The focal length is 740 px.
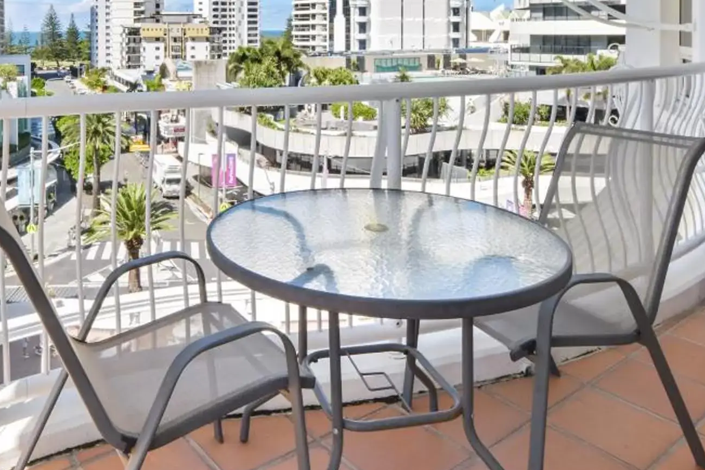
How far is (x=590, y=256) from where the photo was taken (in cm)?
249

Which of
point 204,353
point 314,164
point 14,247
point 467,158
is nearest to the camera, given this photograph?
point 14,247

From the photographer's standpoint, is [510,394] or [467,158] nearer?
[510,394]

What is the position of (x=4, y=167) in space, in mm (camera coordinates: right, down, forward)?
(-1152, -221, 2280)

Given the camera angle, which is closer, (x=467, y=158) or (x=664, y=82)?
(x=664, y=82)

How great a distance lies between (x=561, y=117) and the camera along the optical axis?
9.59m

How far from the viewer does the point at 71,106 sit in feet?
5.87

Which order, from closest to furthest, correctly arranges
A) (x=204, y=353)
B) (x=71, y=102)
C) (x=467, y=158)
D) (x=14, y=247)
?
(x=14, y=247) < (x=204, y=353) < (x=71, y=102) < (x=467, y=158)

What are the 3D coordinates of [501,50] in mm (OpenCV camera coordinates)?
(8448, -10985, 44677)

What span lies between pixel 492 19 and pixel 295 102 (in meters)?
54.5

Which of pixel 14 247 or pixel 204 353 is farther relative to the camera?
pixel 204 353

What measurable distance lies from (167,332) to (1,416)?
2.06 ft

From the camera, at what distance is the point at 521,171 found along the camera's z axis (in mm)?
2836

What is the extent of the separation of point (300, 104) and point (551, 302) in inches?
38.3

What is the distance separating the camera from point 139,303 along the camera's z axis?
292cm

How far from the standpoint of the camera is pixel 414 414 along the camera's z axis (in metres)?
2.26

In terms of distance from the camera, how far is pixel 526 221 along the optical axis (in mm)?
2131

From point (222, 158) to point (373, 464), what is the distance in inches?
37.8

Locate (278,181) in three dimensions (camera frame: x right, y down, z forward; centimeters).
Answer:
(-30, -21, 283)

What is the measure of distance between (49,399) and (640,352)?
2162 millimetres

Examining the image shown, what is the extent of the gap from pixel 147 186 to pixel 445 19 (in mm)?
64636

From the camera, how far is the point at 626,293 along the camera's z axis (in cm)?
193

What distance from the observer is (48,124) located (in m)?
1.85
